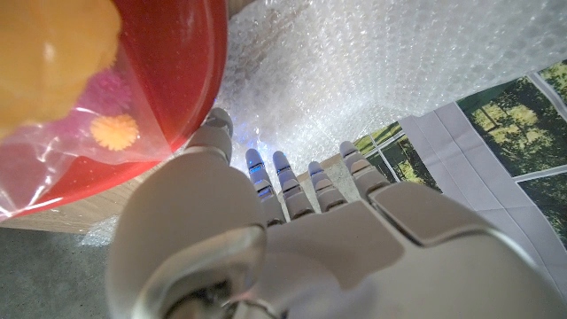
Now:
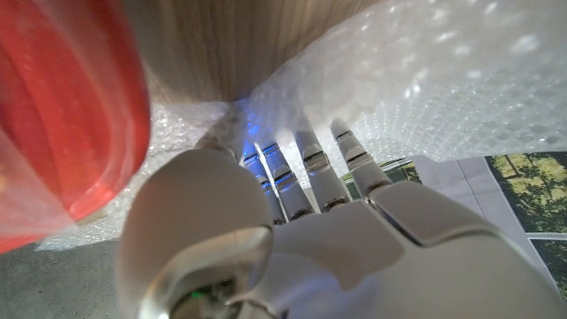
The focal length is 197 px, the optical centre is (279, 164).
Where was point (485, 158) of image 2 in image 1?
[466, 116]
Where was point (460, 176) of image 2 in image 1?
[448, 138]
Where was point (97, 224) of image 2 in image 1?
hidden
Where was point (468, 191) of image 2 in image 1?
[457, 150]
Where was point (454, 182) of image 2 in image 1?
[444, 145]
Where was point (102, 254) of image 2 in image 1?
hidden
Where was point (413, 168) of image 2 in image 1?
[406, 140]
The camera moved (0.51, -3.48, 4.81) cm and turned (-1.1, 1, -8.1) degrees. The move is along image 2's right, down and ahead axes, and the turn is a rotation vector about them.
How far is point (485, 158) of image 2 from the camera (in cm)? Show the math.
Same point in image 1: (466, 116)
Lens distortion: small
With the camera's turn undone = (466, 116) rotated by (1.1, -1, 8.1) degrees = (465, 139)
Parallax in x = 465 - 485 = -20 px
Pixels from centre = 465 - 279 = 186 px
Depth = (focal length * move right - pixels from centre * move ahead) / parallax = (197 * 0.51 - 186 * 4.81) / (-20) = (100.47 - 894.66) / (-20) = -794.19 / (-20) = 39.7 cm
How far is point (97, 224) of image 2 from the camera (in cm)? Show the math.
Same point in image 1: hidden, so can't triangulate
Estimated depth: about 24.8 cm
